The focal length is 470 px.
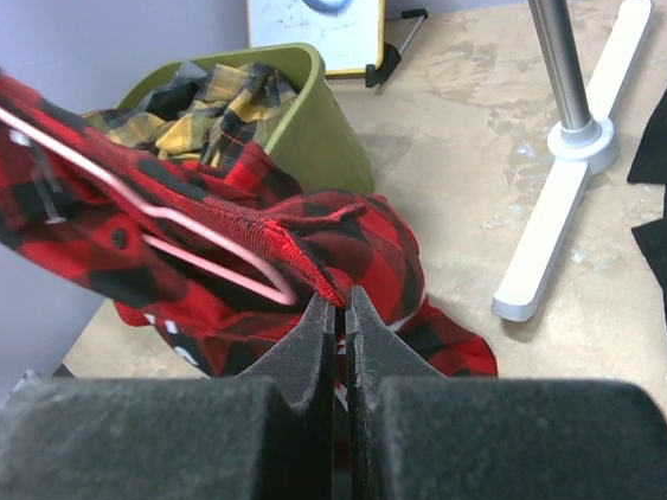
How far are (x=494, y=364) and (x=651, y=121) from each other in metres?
0.262

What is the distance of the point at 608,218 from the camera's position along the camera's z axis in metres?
0.388

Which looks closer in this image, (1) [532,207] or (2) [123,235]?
(2) [123,235]

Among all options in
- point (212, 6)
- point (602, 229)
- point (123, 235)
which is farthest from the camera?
point (212, 6)

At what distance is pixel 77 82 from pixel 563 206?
2.216ft

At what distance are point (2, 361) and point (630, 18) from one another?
2.997 ft

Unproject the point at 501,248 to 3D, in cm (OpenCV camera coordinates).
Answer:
(15.6, -0.2, 42.6)

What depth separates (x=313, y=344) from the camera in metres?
0.096

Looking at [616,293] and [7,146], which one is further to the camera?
[616,293]

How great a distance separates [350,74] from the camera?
0.670 metres

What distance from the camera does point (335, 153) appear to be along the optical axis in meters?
0.471

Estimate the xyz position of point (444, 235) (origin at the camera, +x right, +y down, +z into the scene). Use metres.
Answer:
(0.112, -0.015, 0.467)

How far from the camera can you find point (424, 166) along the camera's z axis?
52.9 cm

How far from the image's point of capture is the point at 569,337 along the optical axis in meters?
0.356

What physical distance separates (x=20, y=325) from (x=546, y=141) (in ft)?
2.459

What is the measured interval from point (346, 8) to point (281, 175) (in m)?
0.407

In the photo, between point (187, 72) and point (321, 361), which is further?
point (187, 72)

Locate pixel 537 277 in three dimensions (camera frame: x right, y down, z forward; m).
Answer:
(0.165, 0.023, 0.372)

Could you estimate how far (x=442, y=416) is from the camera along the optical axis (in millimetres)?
33

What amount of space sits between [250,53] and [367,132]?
177mm

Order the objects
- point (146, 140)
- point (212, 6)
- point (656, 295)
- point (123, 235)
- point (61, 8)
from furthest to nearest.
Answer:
point (212, 6)
point (61, 8)
point (146, 140)
point (656, 295)
point (123, 235)

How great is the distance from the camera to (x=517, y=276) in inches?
15.03

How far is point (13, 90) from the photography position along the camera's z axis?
0.794ft
